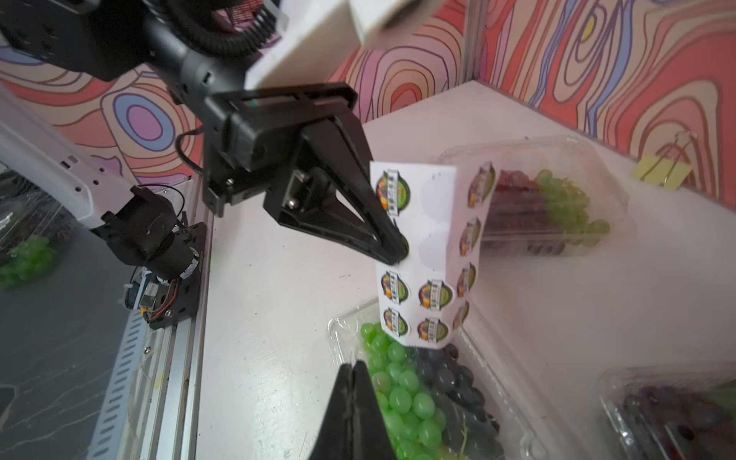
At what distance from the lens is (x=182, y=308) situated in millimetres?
395

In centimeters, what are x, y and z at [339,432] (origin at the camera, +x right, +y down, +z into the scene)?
(-0.4, 4.7, 6.3)

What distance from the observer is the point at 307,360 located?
0.32 metres

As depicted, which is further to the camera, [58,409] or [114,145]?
[114,145]

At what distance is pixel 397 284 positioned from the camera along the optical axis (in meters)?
0.16

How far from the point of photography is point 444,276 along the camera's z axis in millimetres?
142

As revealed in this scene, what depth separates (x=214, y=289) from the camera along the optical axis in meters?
0.42

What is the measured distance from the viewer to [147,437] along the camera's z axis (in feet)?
0.98

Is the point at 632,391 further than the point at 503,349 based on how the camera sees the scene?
No

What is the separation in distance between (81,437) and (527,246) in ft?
1.99

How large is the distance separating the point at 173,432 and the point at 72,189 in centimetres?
29.3

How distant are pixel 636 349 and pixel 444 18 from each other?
0.70 metres

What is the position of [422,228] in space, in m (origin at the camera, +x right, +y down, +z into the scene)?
(0.035, -0.001, 0.136)

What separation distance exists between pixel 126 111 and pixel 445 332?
732 millimetres

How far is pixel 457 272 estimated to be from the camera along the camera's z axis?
0.484 feet

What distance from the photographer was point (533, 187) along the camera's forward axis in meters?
0.34

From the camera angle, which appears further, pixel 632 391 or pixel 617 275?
pixel 617 275

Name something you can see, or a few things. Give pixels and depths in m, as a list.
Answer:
- sheet (421,255): 0.143 m
